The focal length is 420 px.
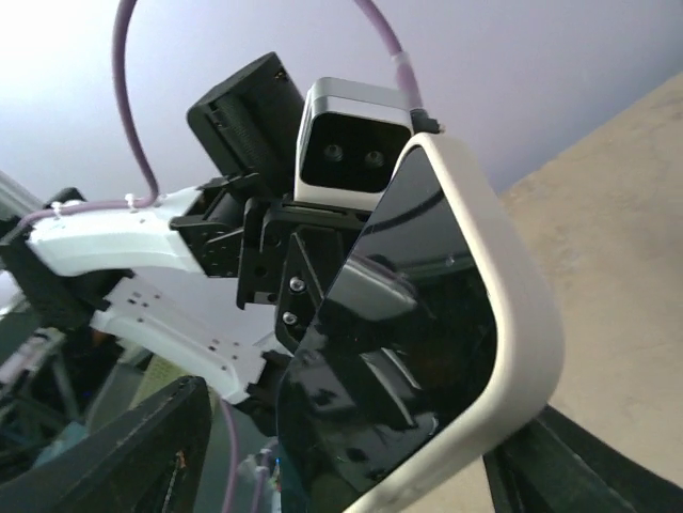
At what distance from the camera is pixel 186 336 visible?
48.0cm

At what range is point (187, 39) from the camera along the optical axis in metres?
0.613

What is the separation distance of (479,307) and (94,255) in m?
0.393

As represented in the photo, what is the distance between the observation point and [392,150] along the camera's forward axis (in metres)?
0.178

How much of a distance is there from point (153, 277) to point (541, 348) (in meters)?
0.863

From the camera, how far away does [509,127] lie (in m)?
0.692

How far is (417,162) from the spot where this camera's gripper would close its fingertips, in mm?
59

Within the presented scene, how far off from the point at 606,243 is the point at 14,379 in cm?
374.3

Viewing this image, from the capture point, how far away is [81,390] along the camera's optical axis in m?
3.156

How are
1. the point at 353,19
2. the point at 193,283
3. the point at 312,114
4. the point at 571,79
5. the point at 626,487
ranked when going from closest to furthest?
the point at 626,487
the point at 312,114
the point at 353,19
the point at 571,79
the point at 193,283

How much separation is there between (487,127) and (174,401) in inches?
27.91

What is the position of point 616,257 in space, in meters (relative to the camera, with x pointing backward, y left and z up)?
(-0.469, -0.311, -0.003)

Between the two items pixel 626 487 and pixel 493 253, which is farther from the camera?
pixel 493 253

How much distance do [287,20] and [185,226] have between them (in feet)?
1.419

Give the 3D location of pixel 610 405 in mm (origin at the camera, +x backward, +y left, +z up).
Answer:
(-371, -242, -136)

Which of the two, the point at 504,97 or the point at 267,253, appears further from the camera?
the point at 504,97

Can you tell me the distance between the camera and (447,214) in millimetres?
89

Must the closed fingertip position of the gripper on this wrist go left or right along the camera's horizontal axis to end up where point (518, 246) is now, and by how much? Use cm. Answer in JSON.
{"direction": "right", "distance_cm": 3.2}

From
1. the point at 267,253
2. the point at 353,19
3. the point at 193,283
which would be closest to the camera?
the point at 267,253

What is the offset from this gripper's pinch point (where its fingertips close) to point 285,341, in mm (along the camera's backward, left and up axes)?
(-114, 29, -10)

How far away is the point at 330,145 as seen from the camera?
17.7cm

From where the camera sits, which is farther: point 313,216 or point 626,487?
point 313,216

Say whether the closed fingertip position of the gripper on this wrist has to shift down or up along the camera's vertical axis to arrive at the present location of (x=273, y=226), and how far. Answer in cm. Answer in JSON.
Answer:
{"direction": "up", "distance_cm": 4.6}

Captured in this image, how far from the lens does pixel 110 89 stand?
64.9 cm

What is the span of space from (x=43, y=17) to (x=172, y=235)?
519 mm

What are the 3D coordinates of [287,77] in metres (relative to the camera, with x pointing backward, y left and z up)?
(-0.247, 0.032, 0.105)

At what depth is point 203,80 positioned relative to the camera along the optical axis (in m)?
0.644
